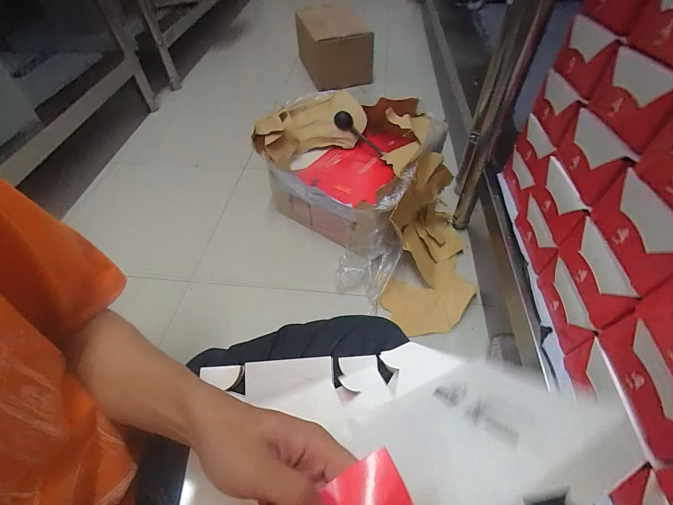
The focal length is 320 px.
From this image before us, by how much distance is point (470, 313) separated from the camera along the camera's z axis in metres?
0.606

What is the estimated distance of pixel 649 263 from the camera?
268mm

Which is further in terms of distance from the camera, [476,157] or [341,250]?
[341,250]

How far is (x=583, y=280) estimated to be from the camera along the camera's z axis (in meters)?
0.349

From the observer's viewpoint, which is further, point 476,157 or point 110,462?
point 476,157

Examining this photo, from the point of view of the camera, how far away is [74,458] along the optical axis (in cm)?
25.2

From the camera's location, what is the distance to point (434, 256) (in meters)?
0.679

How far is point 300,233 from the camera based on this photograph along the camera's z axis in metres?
0.767

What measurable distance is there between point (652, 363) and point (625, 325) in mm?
41

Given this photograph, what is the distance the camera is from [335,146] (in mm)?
741

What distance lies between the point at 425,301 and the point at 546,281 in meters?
0.234

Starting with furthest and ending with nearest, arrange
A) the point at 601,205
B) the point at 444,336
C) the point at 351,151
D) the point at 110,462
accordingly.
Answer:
the point at 351,151 > the point at 444,336 > the point at 601,205 > the point at 110,462

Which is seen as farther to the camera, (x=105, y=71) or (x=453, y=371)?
(x=105, y=71)

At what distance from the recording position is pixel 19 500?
0.214m

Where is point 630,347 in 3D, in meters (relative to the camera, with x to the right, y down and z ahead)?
(0.266, 0.086, 0.290)

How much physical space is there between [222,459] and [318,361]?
206 millimetres

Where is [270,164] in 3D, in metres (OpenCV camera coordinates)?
(-0.142, -0.190, 0.689)

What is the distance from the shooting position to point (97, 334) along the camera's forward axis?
1.001 feet

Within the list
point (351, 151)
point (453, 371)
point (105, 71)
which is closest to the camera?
point (453, 371)

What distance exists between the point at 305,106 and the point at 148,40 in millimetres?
763

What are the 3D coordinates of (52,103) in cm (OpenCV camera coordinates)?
(-99.5, -52.2, 111.9)

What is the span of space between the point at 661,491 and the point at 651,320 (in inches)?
5.15

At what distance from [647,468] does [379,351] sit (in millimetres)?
259
